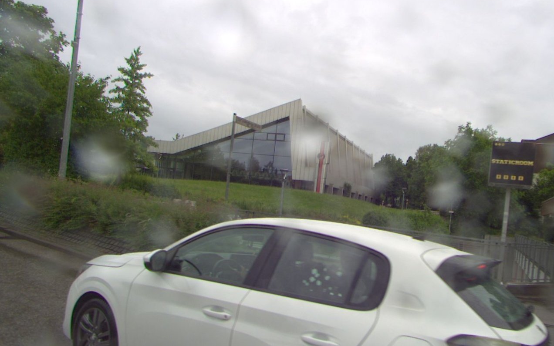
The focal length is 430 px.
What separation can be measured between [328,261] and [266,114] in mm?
65180

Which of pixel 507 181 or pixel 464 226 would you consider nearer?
pixel 507 181

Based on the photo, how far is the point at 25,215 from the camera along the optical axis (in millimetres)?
11466

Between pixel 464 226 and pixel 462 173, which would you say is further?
pixel 464 226

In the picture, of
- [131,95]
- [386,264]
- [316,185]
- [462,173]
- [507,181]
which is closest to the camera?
[386,264]

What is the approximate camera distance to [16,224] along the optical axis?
11.2 metres

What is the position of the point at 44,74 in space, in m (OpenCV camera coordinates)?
(-7.65, -3.10, 15.77)

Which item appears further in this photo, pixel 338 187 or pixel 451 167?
pixel 338 187

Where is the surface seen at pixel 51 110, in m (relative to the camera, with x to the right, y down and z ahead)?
(-7.10, -1.85, 14.95)

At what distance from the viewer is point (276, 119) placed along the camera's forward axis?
66687mm

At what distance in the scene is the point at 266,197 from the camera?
170 feet

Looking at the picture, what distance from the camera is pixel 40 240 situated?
9.72 meters

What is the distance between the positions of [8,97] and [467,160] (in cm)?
3821

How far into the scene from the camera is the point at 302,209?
40873 millimetres

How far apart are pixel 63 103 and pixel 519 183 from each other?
1466 centimetres

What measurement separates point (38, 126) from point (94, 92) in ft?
6.96

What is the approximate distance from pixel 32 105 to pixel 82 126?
1.47m

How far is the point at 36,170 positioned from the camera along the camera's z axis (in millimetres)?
15302

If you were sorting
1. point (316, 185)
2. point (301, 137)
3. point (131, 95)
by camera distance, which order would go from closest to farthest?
point (131, 95) → point (316, 185) → point (301, 137)

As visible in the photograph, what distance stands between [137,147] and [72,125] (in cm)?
1461

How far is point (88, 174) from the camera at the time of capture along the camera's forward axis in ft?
54.0

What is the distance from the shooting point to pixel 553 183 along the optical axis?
110ft

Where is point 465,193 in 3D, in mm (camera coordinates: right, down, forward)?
(19296, 1984, 41936)
